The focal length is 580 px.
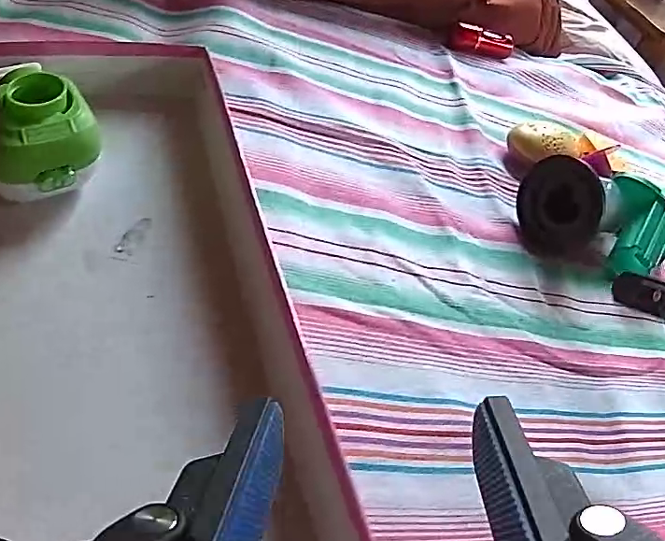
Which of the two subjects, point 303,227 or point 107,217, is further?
point 303,227

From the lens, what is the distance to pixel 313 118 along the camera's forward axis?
325mm

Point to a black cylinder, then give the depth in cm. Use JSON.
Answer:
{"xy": [563, 203], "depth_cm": 31.2}

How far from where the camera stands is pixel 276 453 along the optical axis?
0.11 m

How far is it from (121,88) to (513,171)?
25.8 centimetres

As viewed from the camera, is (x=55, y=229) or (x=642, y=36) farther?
(x=642, y=36)

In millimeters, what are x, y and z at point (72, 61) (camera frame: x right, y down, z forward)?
(-136, -106, 260)

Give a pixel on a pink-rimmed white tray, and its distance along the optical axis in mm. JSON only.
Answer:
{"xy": [17, 371], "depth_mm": 173}

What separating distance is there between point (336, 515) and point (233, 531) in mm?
82

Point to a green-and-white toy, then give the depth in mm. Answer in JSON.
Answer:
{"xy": [40, 137], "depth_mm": 199}

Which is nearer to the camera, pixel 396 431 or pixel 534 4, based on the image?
pixel 396 431

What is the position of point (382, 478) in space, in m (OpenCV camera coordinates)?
(0.017, 0.073, 0.192)

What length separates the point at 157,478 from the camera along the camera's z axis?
0.17 meters

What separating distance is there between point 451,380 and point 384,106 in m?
0.21

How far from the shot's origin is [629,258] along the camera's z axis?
0.32 metres

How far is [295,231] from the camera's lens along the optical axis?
0.852ft

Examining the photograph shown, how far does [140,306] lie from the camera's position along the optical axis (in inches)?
8.12

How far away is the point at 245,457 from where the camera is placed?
98 mm

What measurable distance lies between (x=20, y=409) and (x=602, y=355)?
0.886ft

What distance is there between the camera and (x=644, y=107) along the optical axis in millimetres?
571
